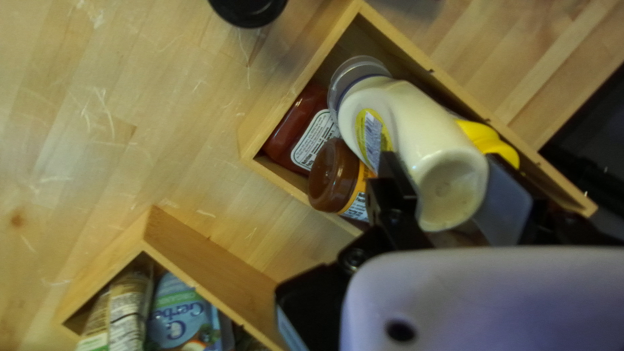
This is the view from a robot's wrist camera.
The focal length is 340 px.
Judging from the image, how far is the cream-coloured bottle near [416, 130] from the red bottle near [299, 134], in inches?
approx 4.8 in
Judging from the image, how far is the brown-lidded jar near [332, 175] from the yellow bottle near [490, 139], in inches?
approx 4.1 in
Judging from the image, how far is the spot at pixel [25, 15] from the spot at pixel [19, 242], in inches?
approx 8.3 in
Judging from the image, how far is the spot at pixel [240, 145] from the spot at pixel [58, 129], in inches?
approx 6.0 in
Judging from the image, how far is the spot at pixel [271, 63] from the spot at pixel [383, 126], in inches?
approx 5.9 in
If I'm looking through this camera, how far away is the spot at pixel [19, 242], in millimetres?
I'd estimate 325 mm.
